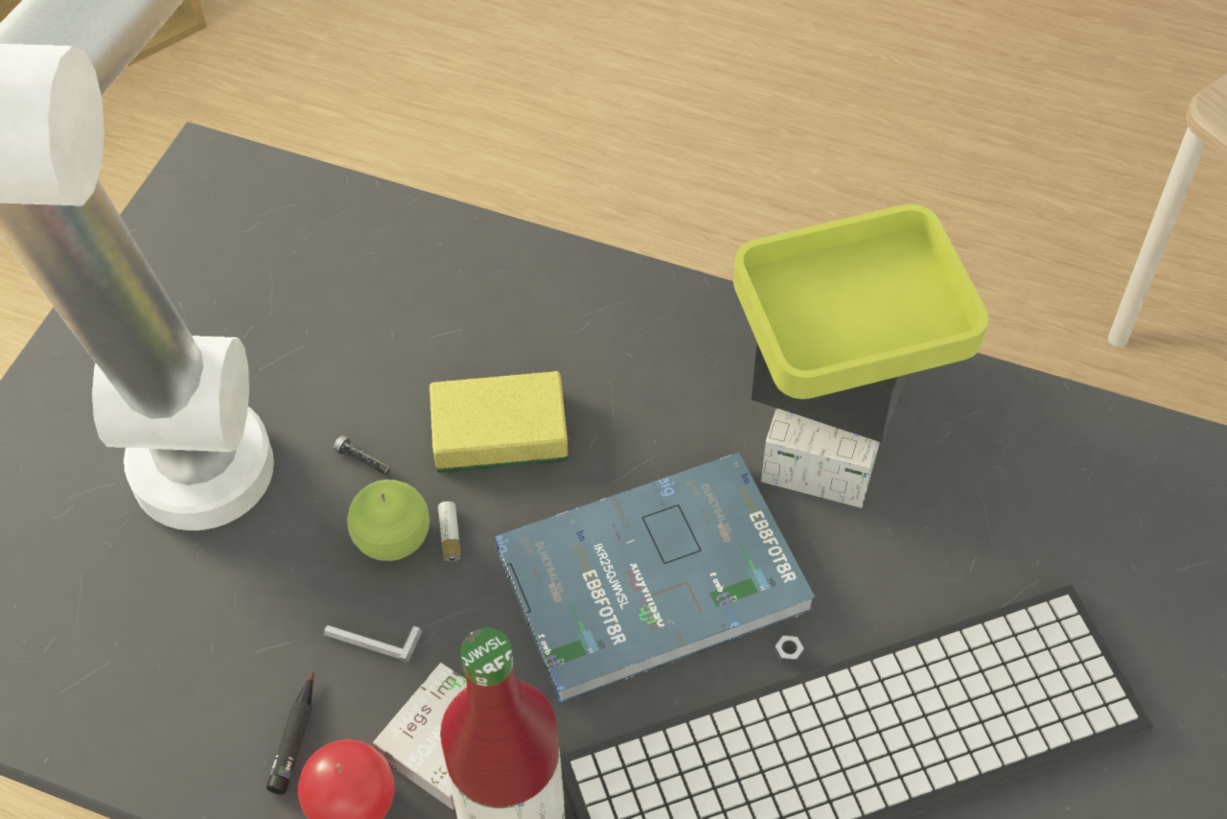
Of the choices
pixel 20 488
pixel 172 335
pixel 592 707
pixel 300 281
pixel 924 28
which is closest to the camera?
pixel 172 335

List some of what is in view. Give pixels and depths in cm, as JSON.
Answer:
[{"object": "marker", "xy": [291, 740], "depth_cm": 128.9}, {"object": "book", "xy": [652, 575], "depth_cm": 135.8}]

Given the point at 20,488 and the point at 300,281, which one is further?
the point at 300,281

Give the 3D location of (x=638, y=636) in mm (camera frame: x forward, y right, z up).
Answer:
(1328, 20, -176)

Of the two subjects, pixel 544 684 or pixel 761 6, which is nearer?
pixel 544 684

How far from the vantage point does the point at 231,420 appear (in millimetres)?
1339

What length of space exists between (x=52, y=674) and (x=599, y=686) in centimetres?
42.9

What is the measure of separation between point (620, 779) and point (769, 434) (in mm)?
304

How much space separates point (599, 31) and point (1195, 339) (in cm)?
107.0

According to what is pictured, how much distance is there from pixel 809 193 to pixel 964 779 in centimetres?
147.5

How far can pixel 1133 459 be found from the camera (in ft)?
4.731

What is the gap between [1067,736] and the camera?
1.283 m

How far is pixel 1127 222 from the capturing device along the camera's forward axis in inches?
101.33

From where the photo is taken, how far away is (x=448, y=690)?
1300 millimetres

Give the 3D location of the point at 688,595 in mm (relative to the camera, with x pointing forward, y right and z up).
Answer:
(1348, 59, -146)

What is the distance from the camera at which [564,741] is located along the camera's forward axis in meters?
1.302

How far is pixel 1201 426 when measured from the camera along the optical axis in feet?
4.792

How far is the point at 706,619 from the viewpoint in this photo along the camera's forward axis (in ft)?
4.383
